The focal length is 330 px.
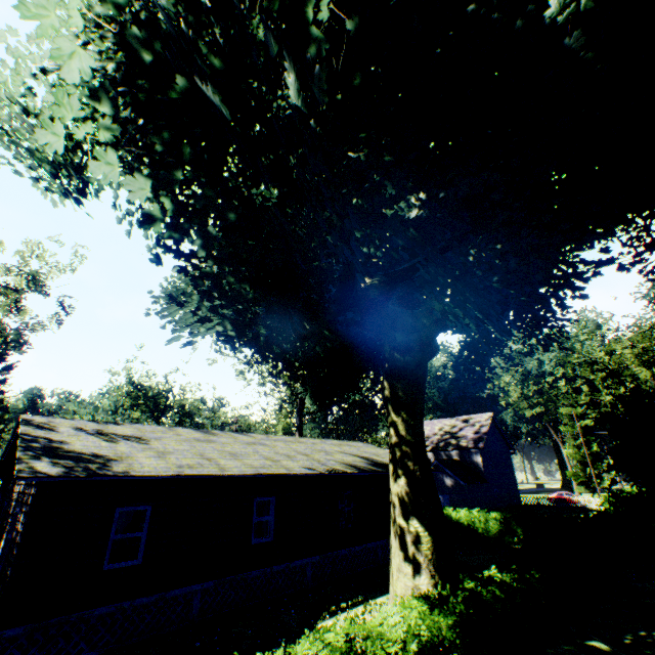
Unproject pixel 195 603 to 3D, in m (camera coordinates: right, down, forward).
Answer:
(-4.36, 9.15, 10.86)

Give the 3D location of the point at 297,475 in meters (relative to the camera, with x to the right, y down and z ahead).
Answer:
(-1.27, 6.20, 13.73)

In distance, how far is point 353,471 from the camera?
16.1 meters

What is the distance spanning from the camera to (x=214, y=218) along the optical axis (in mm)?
6883

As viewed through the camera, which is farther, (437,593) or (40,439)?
(40,439)

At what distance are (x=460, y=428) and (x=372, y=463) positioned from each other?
28.1m

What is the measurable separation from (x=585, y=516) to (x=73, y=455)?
80.7 ft

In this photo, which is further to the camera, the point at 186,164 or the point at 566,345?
the point at 566,345

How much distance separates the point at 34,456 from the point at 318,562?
38.8 feet

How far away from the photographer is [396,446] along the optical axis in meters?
11.4

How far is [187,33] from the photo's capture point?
3328 millimetres

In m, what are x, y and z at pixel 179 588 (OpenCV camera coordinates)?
(-4.80, 8.50, 10.64)

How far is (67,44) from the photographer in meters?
4.63

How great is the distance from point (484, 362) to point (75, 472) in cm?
1958

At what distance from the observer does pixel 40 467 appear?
28.5 ft

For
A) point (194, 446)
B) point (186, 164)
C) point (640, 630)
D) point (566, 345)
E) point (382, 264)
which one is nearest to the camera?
point (186, 164)

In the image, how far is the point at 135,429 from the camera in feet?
48.2

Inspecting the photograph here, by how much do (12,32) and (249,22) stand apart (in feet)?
25.4

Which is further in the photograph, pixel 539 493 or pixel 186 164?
pixel 539 493

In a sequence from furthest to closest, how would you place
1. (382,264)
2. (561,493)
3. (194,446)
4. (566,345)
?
(566,345), (561,493), (382,264), (194,446)

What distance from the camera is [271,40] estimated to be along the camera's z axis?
10.5 ft

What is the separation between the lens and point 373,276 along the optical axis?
34.1 feet

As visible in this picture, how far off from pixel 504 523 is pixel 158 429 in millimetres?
22861
